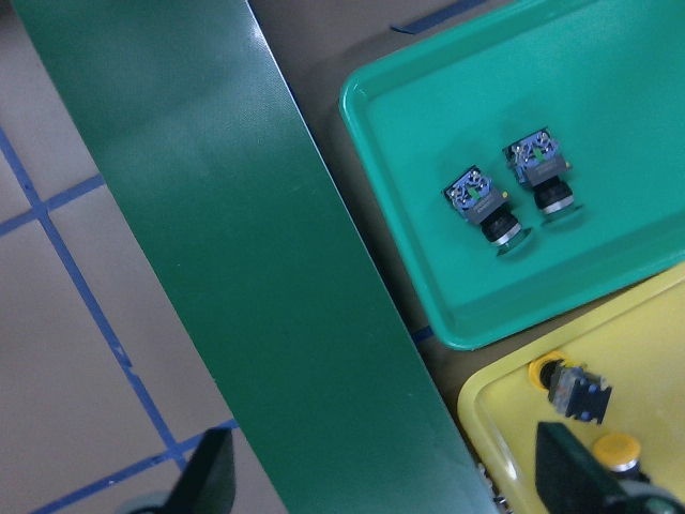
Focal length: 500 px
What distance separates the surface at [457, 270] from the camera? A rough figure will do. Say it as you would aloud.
Forty-four centimetres.
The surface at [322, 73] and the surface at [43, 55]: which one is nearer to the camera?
The surface at [43, 55].
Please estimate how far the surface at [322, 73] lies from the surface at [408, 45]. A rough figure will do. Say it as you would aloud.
Eight centimetres.
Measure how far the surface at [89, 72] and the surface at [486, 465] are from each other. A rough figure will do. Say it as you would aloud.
Forty-five centimetres.
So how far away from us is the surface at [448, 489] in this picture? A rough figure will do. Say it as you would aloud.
Thirty-nine centimetres.
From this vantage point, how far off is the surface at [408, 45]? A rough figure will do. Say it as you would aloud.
Forty-two centimetres.
